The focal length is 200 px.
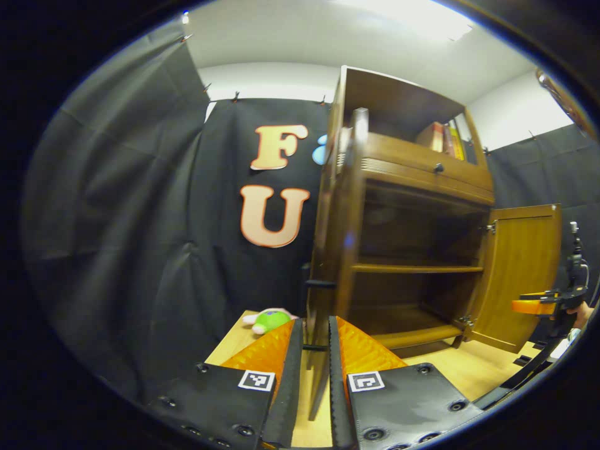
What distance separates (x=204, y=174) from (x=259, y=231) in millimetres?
471

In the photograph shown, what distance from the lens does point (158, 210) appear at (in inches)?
29.92

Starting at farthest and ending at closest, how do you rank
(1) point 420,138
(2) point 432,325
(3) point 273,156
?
1. (3) point 273,156
2. (1) point 420,138
3. (2) point 432,325

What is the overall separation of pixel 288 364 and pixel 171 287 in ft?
3.23

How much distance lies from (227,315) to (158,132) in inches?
44.40

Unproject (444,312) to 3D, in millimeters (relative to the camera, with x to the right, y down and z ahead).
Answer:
(566, 398, 567)

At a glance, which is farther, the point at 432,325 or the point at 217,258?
the point at 217,258

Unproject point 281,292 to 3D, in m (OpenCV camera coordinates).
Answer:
(-0.104, 0.415, 1.023)

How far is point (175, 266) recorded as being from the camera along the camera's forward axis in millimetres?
833

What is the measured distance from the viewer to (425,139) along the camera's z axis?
26.32 inches

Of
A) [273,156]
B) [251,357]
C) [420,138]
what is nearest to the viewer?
[251,357]

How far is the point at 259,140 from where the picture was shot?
1.01m

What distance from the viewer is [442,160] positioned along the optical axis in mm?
446

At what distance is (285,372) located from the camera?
2.67 inches

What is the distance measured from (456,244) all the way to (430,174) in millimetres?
397

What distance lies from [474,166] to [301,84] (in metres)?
1.26

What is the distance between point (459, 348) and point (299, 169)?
1.20 metres

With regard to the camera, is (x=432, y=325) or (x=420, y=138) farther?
(x=420, y=138)

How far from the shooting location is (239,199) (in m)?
1.01

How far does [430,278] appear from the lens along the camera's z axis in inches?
29.63

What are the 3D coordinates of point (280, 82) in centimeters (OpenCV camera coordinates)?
(-16.6, -115.1, 108.3)

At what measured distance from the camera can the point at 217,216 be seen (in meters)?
1.01
